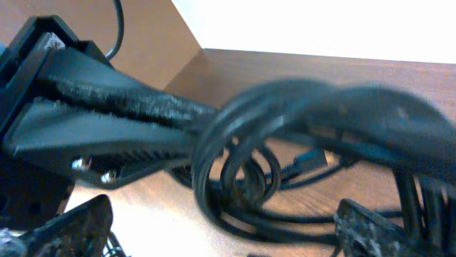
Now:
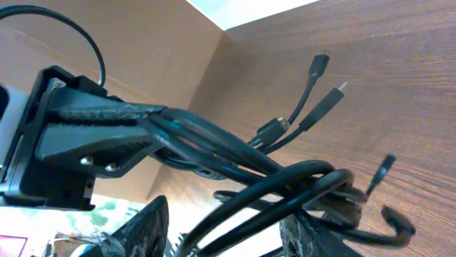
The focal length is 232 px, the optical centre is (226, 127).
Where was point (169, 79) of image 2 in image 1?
[137, 74]
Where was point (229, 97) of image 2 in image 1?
hidden
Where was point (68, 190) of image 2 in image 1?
moved
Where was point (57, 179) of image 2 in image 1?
moved
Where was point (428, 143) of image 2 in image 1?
[348, 186]
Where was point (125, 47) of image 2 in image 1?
[103, 28]
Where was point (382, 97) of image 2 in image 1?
hidden
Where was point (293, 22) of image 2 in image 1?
[267, 63]
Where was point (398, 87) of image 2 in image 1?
hidden
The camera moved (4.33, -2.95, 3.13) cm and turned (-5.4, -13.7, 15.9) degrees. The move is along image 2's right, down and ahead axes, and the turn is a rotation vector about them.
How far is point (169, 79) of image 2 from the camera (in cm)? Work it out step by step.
In image 1: (137, 74)
Lens distortion: small
Without the rotation = (137, 74) rotated by (5.4, 13.7, -15.9) degrees = (181, 73)
Disparity in x = 181 - 169 = 12 px
Pixels from centre = 181 - 226 = -45 px
Depth = (focal length × move right - pixels from centre × move ahead) / disparity = (232 × 4.33 - (-45) × 3.13) / 12 = (1004.56 - (-140.85)) / 12 = 1145.41 / 12 = 95.5 cm
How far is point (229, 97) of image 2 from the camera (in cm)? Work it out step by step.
In image 1: hidden, so can't triangulate
Estimated depth ≈ 78.6 cm
